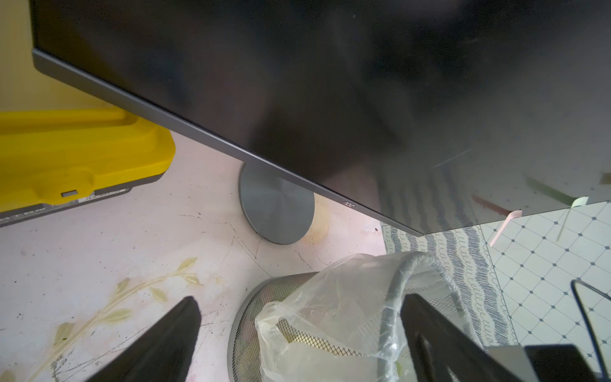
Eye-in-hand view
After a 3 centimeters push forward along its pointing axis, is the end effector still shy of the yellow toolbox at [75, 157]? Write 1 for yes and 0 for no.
1
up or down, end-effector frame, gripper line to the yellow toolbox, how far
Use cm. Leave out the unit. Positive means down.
-4.1
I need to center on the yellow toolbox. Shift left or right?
left
